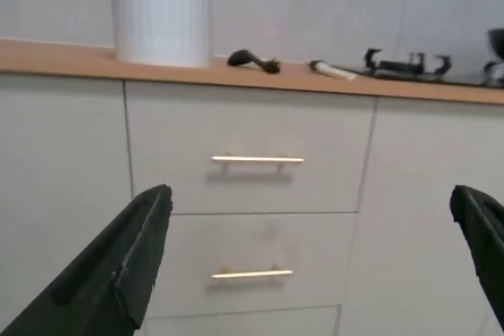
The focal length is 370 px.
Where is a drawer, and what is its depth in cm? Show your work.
Pixel: (195, 123)
Edge pixels: (131, 145), (363, 160)
Size in the image = √((363 − 131)² + (160 − 145)²) = 232 px
Physical size ≈ 39.8 cm
Distance = focal length × physical size / size in the image = 370 × 39.8 / 232 = 63.5 cm
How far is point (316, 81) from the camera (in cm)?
58.8
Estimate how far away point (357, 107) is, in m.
0.64
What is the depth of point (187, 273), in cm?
70.2
